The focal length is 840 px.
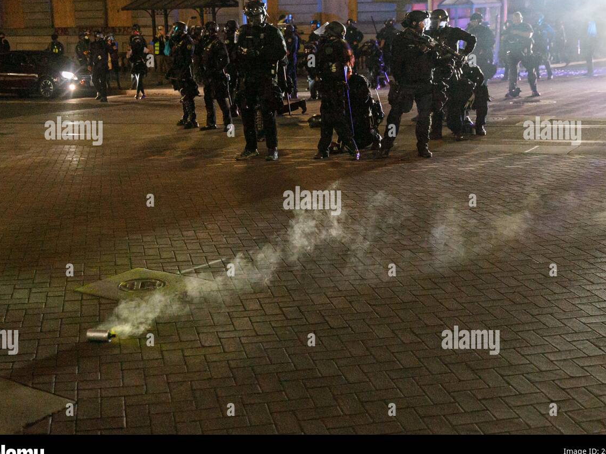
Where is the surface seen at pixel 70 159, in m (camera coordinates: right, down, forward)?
(-3.58, -1.04, 12.96)

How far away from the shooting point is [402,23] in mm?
11911

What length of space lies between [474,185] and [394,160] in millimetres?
2097

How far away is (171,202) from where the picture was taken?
9603 millimetres

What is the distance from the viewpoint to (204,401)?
455 cm

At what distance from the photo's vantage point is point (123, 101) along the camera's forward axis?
23.3 m

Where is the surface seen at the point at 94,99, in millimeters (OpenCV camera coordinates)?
(-6010, -3674, 24219)

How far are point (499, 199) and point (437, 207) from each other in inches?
32.1

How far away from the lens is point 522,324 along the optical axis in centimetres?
558

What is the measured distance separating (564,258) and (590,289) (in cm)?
80

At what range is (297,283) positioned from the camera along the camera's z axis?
656cm

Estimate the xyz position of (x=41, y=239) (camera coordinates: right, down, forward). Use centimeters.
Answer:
(-252, 12, 811)

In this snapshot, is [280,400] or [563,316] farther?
[563,316]

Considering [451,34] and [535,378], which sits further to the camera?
[451,34]

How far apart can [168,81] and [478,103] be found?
58.5 ft

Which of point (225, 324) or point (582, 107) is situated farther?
point (582, 107)

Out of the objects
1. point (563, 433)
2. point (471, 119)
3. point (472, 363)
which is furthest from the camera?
point (471, 119)

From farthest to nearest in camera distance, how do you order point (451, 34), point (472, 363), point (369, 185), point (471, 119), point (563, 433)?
point (471, 119)
point (451, 34)
point (369, 185)
point (472, 363)
point (563, 433)

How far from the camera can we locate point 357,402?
14.8 feet

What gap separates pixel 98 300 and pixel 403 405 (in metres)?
2.80

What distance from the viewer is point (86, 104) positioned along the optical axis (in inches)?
891

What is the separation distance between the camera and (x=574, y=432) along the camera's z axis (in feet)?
13.4

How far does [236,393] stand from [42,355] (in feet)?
4.59
